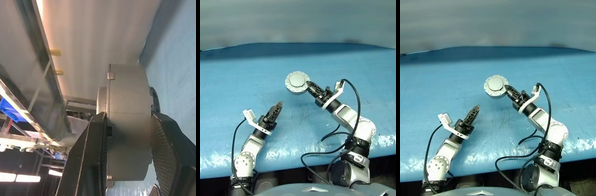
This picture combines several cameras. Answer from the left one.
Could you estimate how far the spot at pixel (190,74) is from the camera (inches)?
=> 10.7
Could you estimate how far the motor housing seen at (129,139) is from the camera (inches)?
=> 3.5
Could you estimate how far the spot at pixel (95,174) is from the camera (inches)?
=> 2.4
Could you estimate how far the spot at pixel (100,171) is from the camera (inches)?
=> 2.4
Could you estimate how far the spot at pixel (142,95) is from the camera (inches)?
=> 3.7
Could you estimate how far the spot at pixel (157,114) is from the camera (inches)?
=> 3.3
